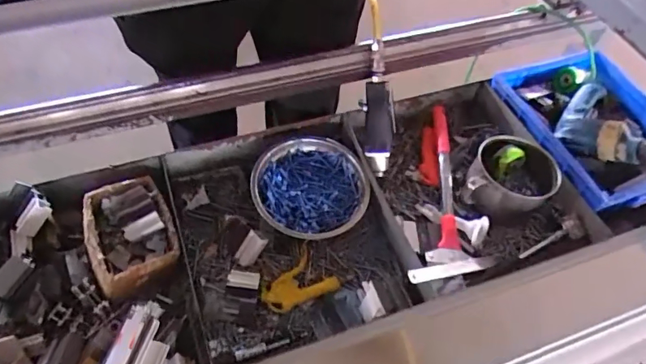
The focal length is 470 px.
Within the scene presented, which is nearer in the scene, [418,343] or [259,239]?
[259,239]

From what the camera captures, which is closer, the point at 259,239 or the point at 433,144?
the point at 259,239

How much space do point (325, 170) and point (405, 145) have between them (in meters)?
0.200

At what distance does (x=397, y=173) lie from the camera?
944 millimetres

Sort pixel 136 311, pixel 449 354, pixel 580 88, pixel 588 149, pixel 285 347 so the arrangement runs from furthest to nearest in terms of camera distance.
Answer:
pixel 449 354 → pixel 580 88 → pixel 588 149 → pixel 285 347 → pixel 136 311

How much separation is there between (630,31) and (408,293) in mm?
589

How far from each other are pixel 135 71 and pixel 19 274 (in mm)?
612

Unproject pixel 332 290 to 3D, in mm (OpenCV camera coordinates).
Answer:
(15, 179, 779)

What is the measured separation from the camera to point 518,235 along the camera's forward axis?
0.867 metres

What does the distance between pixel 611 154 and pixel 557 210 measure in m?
0.131

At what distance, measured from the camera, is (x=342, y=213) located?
83.8 centimetres

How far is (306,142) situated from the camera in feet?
2.965

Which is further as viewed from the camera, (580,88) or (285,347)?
(580,88)

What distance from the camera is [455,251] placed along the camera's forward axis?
2.619 feet

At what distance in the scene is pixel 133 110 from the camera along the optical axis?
2.370 ft

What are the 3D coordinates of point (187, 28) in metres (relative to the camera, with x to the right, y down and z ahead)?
(-0.240, -0.270, 0.833)

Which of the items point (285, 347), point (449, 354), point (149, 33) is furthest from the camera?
point (449, 354)

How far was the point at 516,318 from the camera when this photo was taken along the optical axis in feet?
3.867

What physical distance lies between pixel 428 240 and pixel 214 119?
22.35 inches

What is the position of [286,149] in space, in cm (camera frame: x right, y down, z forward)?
(-7.0, -6.0, 89.2)

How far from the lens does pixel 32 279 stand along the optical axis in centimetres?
70.2

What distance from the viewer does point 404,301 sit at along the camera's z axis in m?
0.748

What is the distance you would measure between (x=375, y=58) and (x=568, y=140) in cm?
40.6
